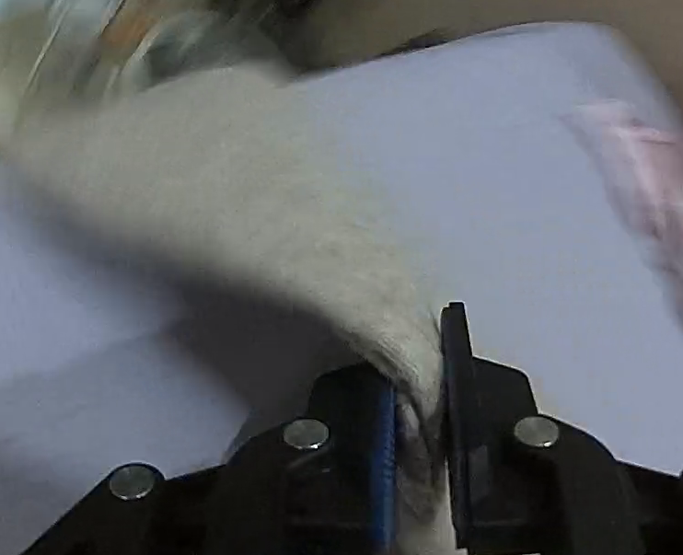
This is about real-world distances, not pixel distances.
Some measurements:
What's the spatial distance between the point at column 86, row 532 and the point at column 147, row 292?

3.1 in

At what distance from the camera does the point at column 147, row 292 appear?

5.4 in

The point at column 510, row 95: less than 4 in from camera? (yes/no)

No

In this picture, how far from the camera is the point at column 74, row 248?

5.1 in

